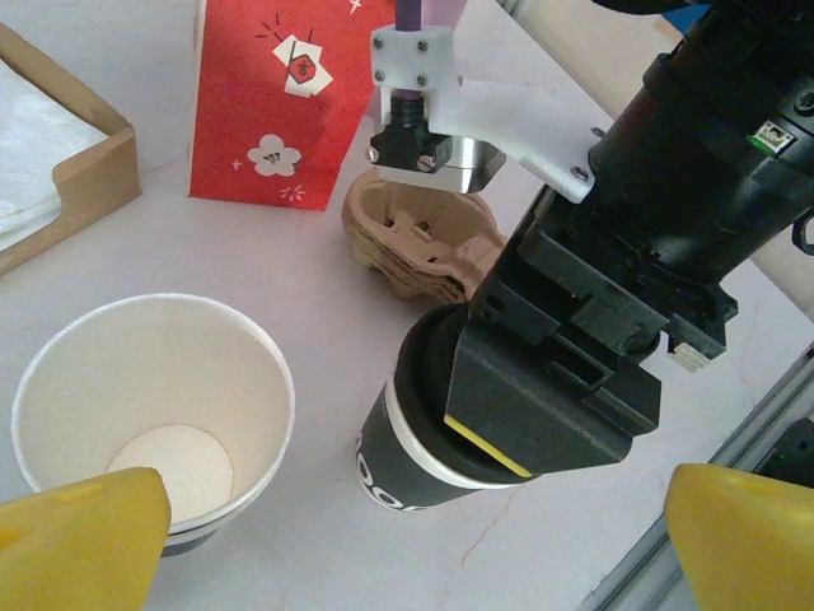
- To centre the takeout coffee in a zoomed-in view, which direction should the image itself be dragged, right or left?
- right
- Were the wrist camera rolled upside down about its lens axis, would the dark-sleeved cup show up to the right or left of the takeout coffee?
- left
